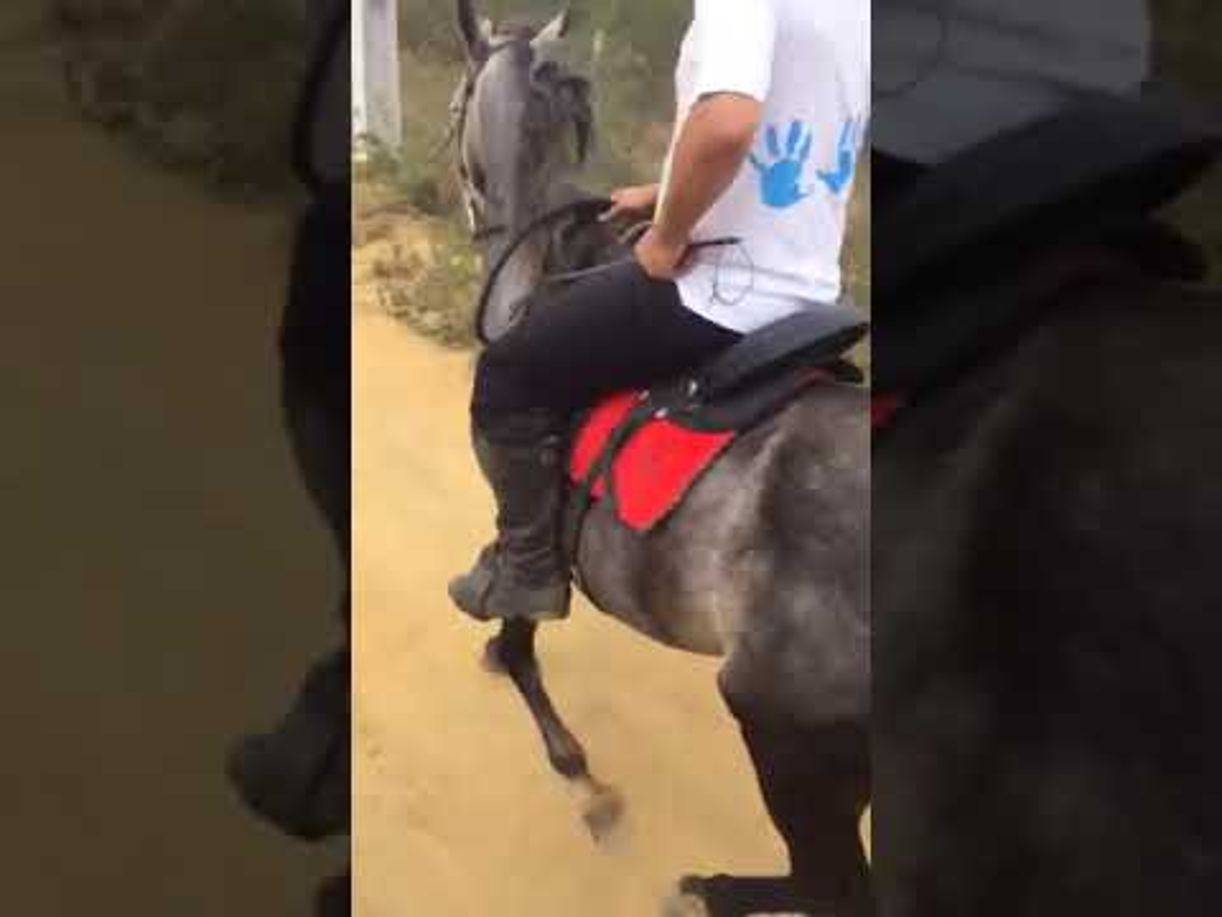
Estimate the distance between the camera and the black riding boot. [feet] 15.3
how far away is the black riding boot at (520, 533) from the red saddle blanket at (645, 462)
[feet] 1.0
Longest dimension, the saddle at (701, 416) vs the black riding boot: which is greater? saddle
